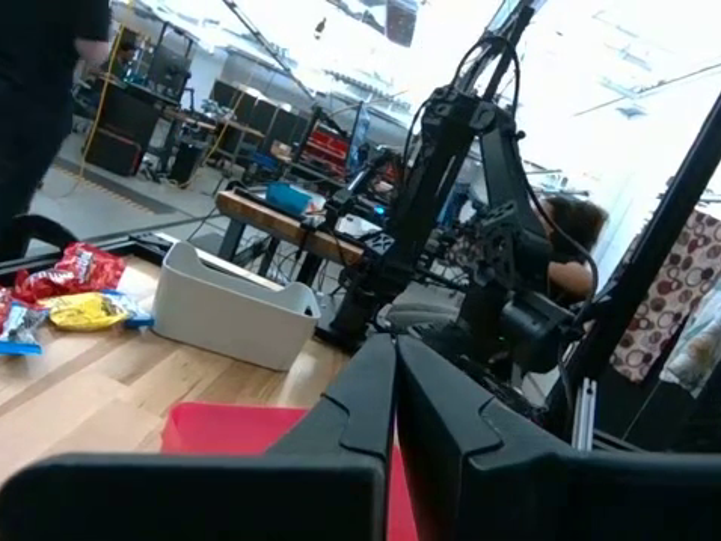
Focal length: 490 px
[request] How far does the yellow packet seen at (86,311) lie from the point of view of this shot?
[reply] 51.2 centimetres
